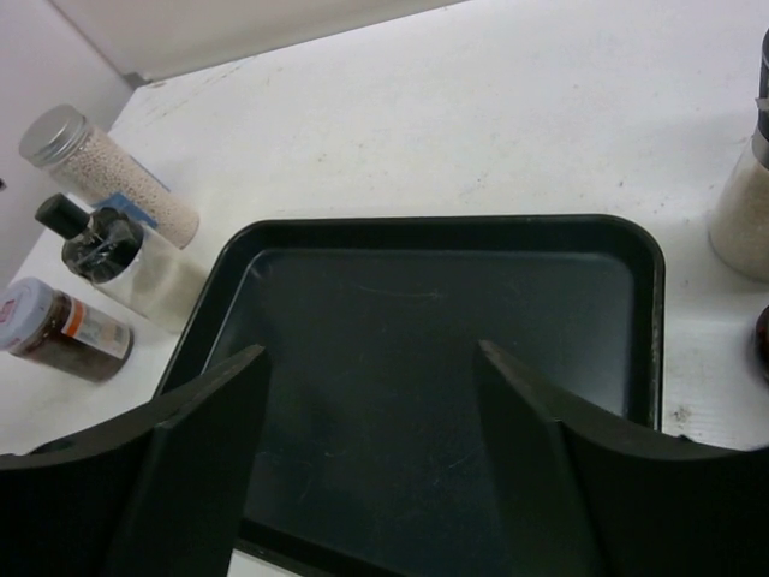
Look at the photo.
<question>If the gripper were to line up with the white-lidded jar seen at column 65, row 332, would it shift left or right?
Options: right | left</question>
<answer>left</answer>
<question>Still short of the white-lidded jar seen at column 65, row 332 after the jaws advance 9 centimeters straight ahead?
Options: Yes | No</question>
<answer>Yes</answer>
